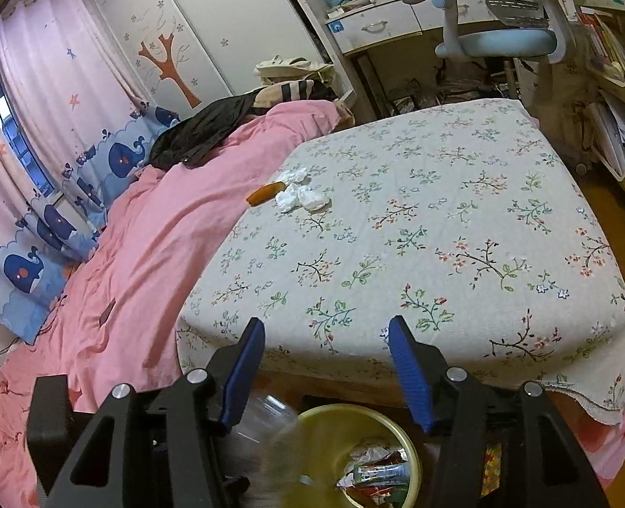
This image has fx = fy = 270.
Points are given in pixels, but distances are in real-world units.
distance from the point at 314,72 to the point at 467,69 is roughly 967 millimeters
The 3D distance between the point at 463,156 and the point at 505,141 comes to 65 millimeters.
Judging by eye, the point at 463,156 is 265 millimeters from the camera.
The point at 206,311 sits 276 millimeters from the camera.
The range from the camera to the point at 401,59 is 1329 millimeters.
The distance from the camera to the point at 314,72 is 990 millimeters.
